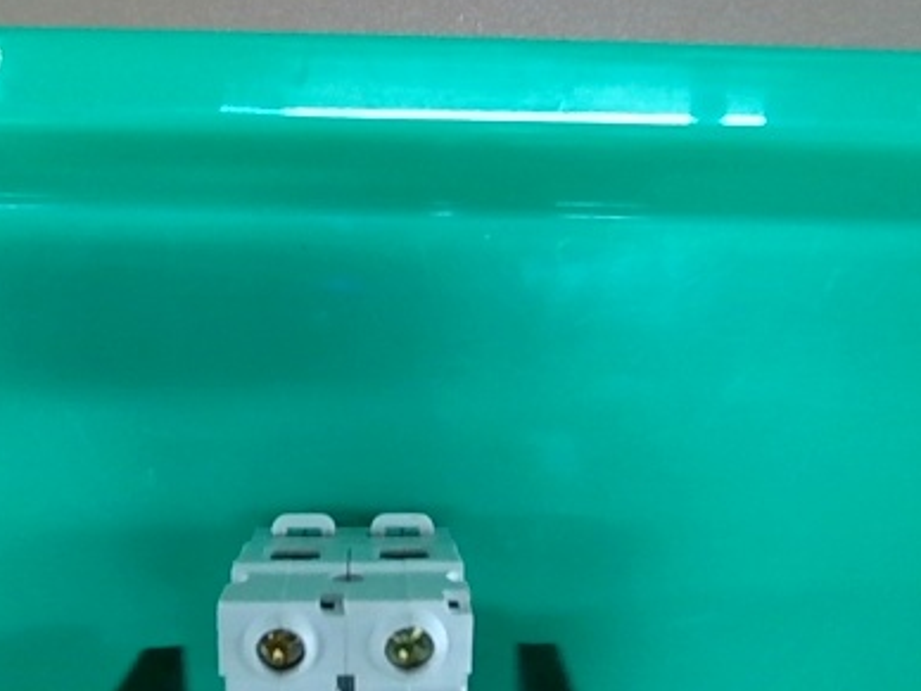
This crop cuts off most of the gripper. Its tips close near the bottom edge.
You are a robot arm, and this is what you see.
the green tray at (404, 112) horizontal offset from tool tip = 1.0 centimeters to the right
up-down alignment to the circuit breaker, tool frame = 2.1 centimeters up
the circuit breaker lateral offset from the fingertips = 0.2 centimeters to the right
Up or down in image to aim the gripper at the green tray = up
